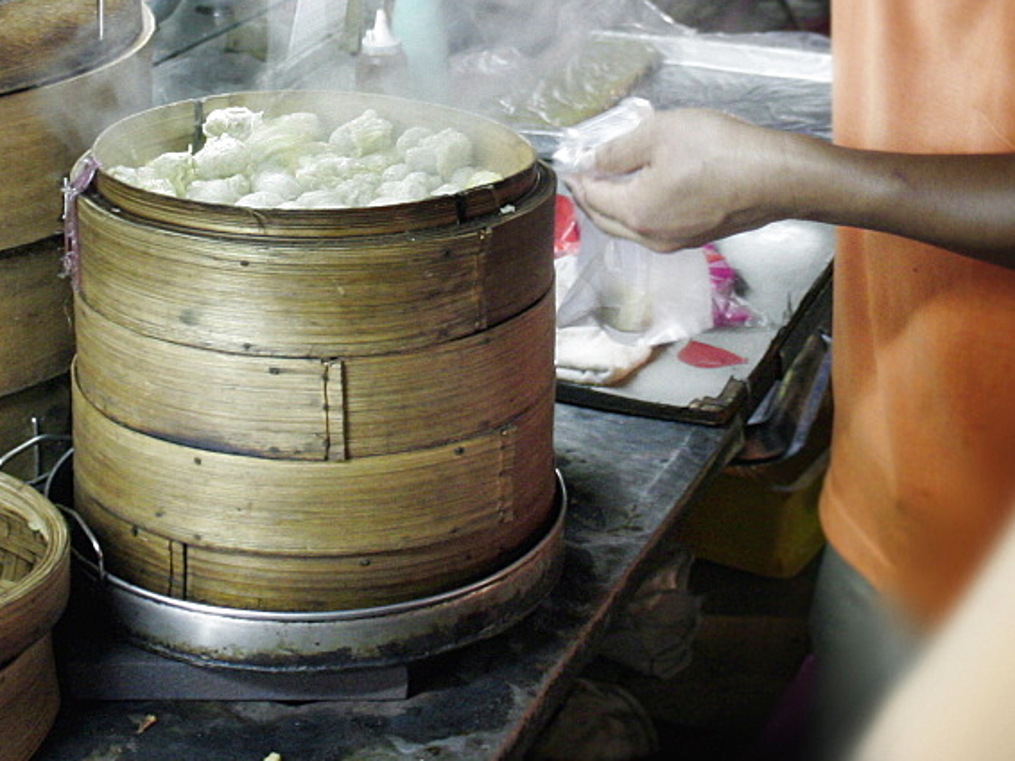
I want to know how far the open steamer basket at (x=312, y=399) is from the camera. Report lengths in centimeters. about 133.1 cm
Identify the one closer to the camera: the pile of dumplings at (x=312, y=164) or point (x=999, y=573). point (x=999, y=573)
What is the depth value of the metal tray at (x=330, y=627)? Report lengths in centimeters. about 138.0 cm
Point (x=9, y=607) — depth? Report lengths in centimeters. about 129.5 cm
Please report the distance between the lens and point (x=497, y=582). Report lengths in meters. about 1.426 m
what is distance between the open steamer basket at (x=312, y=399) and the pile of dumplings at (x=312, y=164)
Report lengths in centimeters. about 19.9 cm
